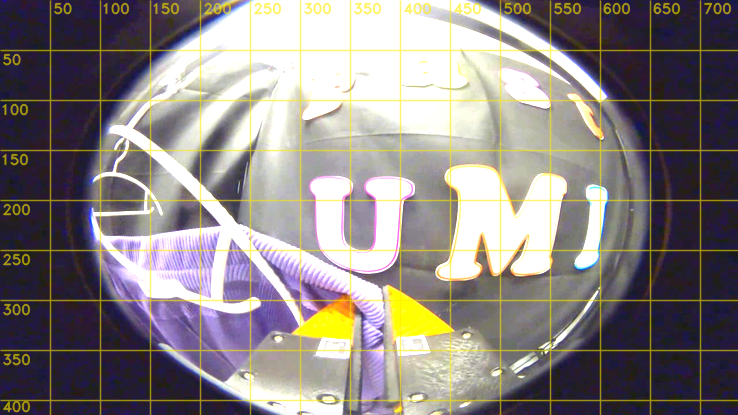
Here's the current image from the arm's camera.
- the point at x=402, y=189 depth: 39.8 centimetres.
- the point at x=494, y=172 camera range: 31.5 centimetres.
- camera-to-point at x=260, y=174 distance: 55.7 centimetres.
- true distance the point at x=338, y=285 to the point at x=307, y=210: 42.5 centimetres.
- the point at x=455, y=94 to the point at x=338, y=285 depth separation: 27.2 centimetres.
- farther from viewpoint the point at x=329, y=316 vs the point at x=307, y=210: The point at x=307, y=210.
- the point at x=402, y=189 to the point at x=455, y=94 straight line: 36.9 centimetres.
